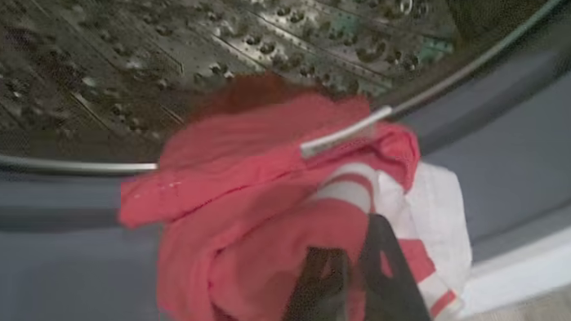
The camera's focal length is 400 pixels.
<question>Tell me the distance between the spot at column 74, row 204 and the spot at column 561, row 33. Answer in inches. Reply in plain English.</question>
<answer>In the real scene, the spot at column 74, row 204 and the spot at column 561, row 33 are separated by 8.7 inches, point to point.</answer>
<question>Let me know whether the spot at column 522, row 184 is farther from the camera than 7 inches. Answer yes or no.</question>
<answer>no</answer>
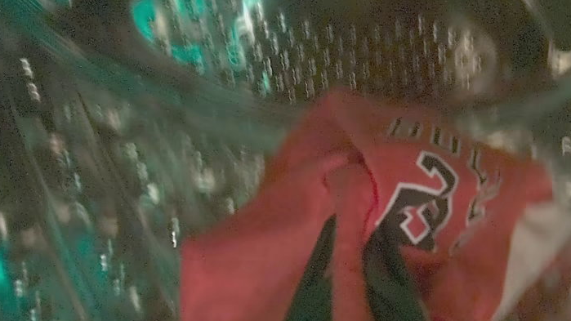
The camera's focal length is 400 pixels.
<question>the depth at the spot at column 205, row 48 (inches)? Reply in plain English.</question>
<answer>The estimated depth of the spot at column 205, row 48 from the camera is 12.6 inches.</answer>
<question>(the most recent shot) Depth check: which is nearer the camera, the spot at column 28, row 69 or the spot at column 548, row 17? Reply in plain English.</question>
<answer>For the spot at column 28, row 69 versus the spot at column 548, row 17, closer to the camera is the spot at column 548, row 17.</answer>
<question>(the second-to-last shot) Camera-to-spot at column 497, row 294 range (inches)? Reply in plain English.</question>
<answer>The camera sees the spot at column 497, row 294 at a depth of 8.9 inches.</answer>
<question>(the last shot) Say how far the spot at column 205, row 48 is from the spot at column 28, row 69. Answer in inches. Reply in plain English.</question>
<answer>Between the spot at column 205, row 48 and the spot at column 28, row 69, the distance is 4.4 inches.</answer>
